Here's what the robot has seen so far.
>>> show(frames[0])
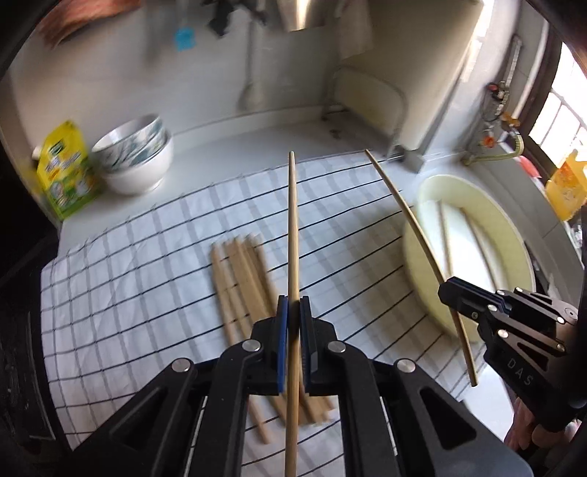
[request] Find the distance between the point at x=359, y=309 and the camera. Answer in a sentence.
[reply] The distance between the lens and the point at x=359, y=309 is 258 millimetres.
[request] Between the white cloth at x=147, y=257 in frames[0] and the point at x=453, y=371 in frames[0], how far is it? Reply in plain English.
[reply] Straight-line distance, the point at x=453, y=371 in frames[0] to the white cloth at x=147, y=257 in frames[0]: 447 millimetres.
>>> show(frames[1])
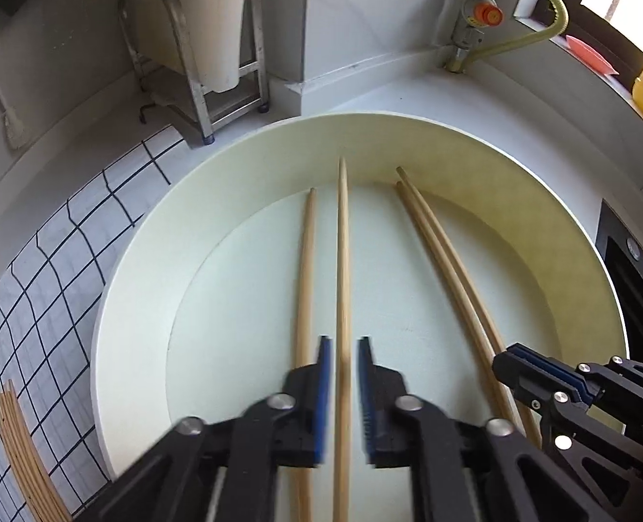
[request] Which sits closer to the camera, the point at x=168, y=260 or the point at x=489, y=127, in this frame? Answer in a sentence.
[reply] In the depth comparison of the point at x=168, y=260 and the point at x=489, y=127, the closer one is the point at x=168, y=260.
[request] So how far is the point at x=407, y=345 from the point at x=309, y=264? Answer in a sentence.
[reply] The Euclidean distance from the point at x=407, y=345 to the point at x=309, y=264 measures 75 millimetres.
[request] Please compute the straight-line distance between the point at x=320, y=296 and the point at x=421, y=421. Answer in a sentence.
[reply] Between the point at x=320, y=296 and the point at x=421, y=421, the distance is 109 millimetres.
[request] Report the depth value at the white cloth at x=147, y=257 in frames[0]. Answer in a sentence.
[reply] As far as I can tell, the white cloth at x=147, y=257 in frames[0] is 262 millimetres from the camera.
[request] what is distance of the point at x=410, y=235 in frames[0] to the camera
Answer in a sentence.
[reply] Seen from the camera, the point at x=410, y=235 in frames[0] lies at a depth of 273 millimetres.
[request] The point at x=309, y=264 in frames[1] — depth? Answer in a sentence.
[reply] The camera sees the point at x=309, y=264 in frames[1] at a depth of 177 millimetres.
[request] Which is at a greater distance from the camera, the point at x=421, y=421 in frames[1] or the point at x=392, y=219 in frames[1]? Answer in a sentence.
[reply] Of the point at x=421, y=421 in frames[1] and the point at x=392, y=219 in frames[1], the camera is farther from the point at x=392, y=219 in frames[1].
